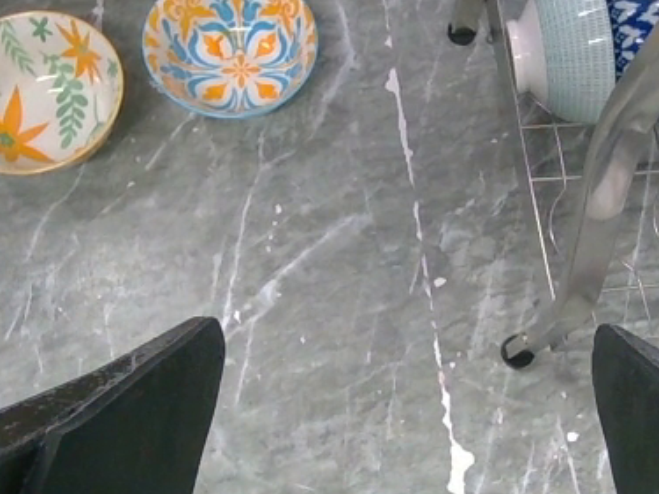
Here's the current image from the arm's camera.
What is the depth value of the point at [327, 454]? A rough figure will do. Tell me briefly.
46 centimeters or so.
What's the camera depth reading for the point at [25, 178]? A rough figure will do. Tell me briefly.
Somewhere near 52 centimeters.
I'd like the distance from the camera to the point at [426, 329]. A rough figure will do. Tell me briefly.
49 centimeters from the camera.
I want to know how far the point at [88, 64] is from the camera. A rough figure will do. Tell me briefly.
Roughly 52 centimeters.
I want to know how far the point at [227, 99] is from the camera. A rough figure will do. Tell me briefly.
Looks like 53 centimeters.
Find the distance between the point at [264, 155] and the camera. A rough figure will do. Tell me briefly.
The camera is 53 centimeters from the point at [264, 155].
